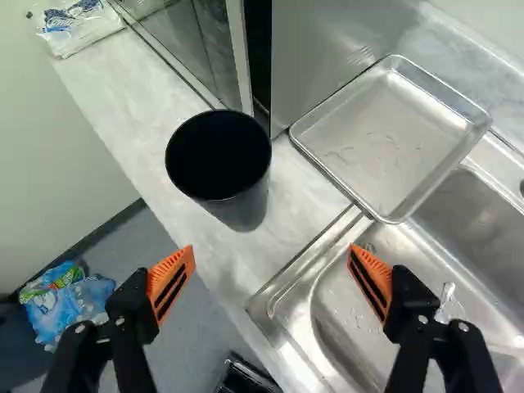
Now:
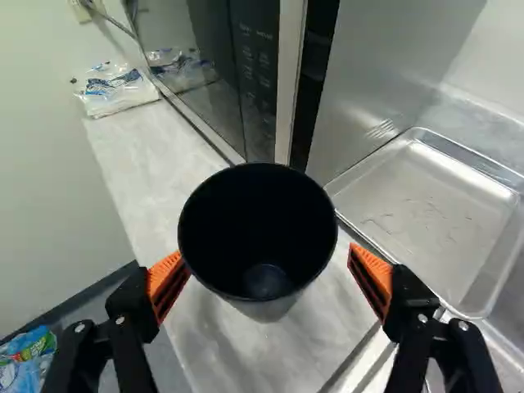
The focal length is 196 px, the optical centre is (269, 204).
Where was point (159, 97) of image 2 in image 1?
[123, 25]
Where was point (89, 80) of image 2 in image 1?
[46, 12]
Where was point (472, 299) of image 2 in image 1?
[399, 211]
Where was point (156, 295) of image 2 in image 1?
on the gripper
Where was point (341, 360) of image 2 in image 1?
[297, 252]
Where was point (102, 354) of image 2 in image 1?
on the gripper
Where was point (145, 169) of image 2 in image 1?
[127, 112]
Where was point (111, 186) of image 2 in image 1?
[99, 131]
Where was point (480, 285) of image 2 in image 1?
[408, 201]
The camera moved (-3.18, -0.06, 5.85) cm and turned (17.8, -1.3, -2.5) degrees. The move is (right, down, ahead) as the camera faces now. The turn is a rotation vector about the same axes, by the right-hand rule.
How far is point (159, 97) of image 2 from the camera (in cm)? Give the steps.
Same point in image 1: (123, 25)
Lens distortion: too large to triangulate
Depth by eye: about 53.1 cm
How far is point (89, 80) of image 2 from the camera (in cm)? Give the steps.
Same point in image 1: (46, 12)
Lens distortion: too large to triangulate
Depth by eye: about 47.6 cm
